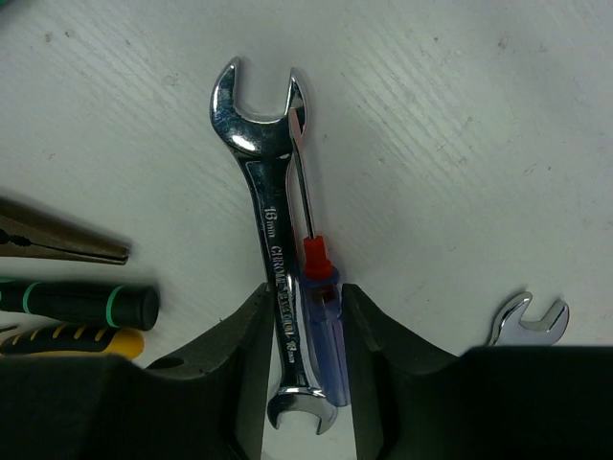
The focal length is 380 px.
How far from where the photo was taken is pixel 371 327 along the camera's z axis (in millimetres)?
96

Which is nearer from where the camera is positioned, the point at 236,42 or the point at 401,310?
the point at 236,42

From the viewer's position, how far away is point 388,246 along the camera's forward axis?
0.150 meters

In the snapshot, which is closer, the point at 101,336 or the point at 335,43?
the point at 335,43

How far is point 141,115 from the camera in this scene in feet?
0.421

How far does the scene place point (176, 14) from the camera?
116mm

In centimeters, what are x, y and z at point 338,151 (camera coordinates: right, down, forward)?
(1.0, -2.9, 13.4)

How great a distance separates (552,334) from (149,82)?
19.2 centimetres

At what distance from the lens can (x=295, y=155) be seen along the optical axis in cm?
13.1

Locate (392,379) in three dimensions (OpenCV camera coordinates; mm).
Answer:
(13, 24, 61)

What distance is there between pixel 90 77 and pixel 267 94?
2.31 inches

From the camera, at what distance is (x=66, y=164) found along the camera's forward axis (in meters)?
0.136

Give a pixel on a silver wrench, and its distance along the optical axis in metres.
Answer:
(273, 220), 0.140 metres

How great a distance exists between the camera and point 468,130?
130 millimetres

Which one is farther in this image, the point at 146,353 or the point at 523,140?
the point at 146,353

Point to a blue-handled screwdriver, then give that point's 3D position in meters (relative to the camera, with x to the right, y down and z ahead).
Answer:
(321, 317), at (0.004, 0.035, 0.154)

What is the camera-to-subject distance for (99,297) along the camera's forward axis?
0.481ft

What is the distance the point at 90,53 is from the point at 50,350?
0.117 m

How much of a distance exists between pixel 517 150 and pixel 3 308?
0.206 m
